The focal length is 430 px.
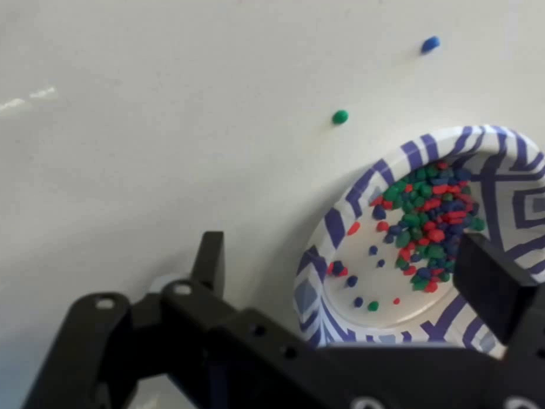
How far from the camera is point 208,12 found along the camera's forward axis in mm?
162

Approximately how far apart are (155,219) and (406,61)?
0.133 m

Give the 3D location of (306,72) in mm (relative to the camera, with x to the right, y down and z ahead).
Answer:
(14, -56, 184)

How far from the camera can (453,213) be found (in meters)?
0.234

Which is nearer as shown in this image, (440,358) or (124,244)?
(440,358)

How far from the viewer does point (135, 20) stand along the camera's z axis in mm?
154

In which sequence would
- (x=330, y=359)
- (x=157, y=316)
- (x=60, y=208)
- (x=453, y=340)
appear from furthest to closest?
(x=453, y=340) → (x=60, y=208) → (x=157, y=316) → (x=330, y=359)

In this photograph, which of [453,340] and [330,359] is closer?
[330,359]

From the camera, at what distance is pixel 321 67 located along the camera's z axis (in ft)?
0.609

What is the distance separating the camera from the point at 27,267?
175 millimetres

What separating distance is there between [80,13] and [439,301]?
0.237 meters

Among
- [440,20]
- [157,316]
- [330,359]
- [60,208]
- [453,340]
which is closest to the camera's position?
[330,359]

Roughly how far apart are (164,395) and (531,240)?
21.3 centimetres

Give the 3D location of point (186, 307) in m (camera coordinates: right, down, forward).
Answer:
(-0.021, 0.026, 0.106)

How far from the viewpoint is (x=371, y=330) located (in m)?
0.252

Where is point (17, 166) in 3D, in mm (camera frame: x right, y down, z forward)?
(-96, -14, 159)

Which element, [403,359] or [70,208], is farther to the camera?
[70,208]

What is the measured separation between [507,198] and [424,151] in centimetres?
8.1

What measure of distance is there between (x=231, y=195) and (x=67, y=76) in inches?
3.18

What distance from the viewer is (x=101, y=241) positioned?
182mm

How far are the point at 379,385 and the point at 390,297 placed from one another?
0.183 m

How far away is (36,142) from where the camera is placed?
15.8cm

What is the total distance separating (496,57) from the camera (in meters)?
0.216
